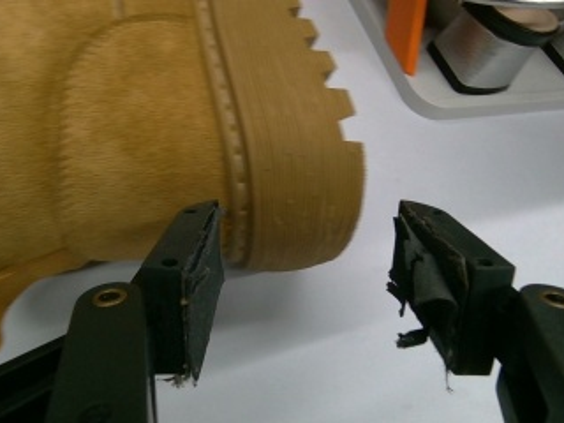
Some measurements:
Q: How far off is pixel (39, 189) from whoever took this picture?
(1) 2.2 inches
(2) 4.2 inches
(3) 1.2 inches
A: (2)
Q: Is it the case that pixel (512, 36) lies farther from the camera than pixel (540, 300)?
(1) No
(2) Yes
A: (2)
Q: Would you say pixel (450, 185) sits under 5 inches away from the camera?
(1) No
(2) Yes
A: (1)
